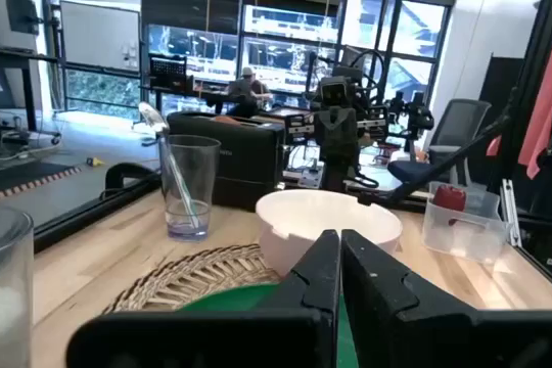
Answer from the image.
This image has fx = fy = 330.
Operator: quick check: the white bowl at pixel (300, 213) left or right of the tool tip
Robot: From what I can see, left.
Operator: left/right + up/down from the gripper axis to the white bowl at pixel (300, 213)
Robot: It's 1.0 in to the left and 5.8 in down in the gripper's frame.
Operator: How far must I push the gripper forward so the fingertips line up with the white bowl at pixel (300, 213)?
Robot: Approximately 13.8 in.
